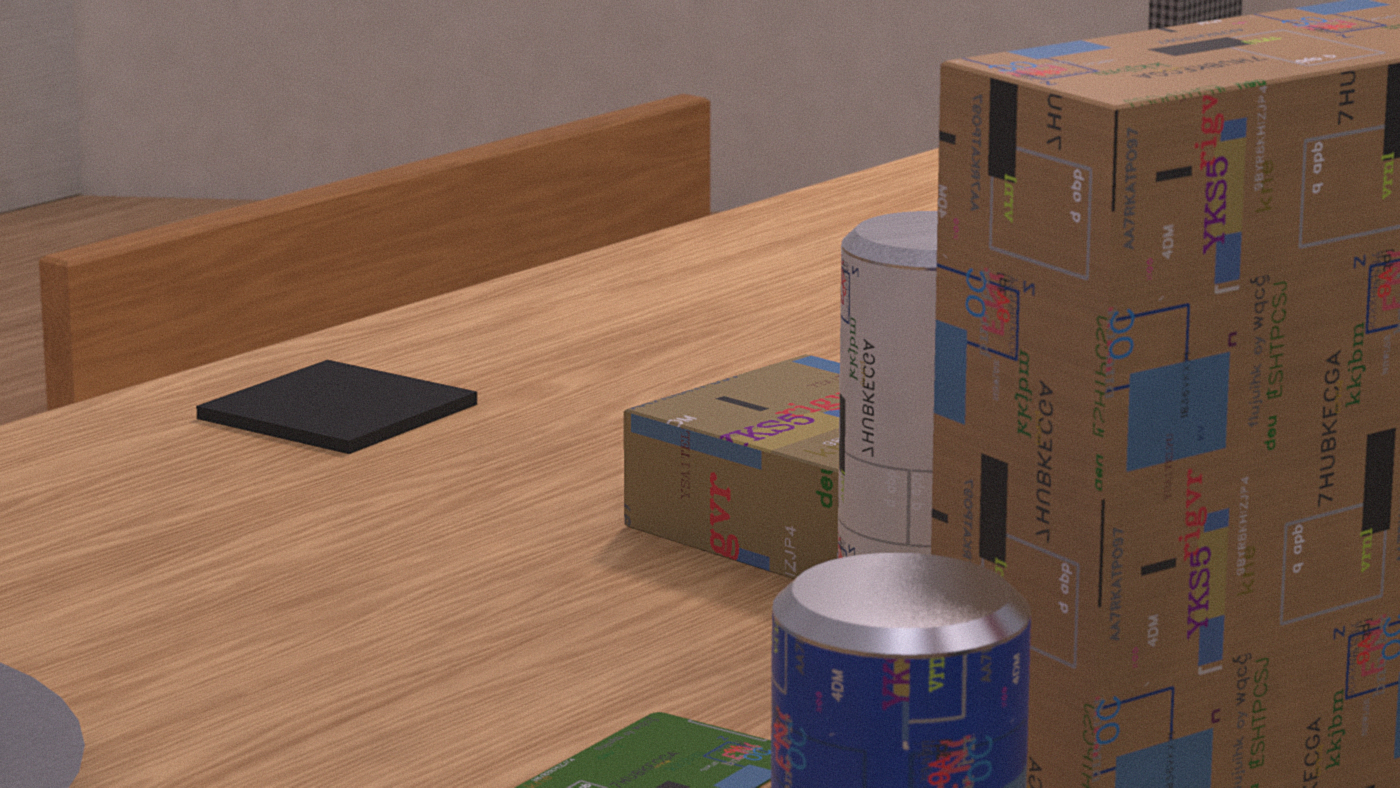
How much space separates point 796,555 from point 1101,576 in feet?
1.042

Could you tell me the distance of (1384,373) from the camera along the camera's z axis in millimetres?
851

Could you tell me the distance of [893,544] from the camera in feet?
3.333

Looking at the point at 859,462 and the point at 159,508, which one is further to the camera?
the point at 159,508

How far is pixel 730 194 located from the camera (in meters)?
4.365

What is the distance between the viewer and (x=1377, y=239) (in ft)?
2.749

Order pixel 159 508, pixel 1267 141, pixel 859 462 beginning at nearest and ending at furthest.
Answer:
pixel 1267 141, pixel 859 462, pixel 159 508

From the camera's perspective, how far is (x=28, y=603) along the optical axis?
110.7cm

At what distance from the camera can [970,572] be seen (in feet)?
2.425

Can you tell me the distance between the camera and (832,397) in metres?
1.176

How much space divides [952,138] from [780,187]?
353.4 centimetres

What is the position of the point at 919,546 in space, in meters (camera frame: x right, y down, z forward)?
(0.063, 0.043, 1.014)

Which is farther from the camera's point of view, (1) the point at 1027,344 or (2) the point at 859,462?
(2) the point at 859,462

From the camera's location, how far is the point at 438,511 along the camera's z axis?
119.1cm

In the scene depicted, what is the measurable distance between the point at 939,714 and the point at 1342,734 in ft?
0.649

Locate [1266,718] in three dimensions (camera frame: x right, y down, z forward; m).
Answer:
(0.136, 0.078, 0.856)

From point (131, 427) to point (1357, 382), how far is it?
56.5 centimetres

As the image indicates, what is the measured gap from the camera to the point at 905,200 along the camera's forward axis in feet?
5.266

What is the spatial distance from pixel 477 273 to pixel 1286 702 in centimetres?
258.0

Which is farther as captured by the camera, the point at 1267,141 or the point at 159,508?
the point at 159,508

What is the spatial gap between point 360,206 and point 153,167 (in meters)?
1.230

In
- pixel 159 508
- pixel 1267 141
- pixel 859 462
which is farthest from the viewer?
pixel 159 508

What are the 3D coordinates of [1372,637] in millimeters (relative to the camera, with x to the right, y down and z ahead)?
(165, 60, 871)
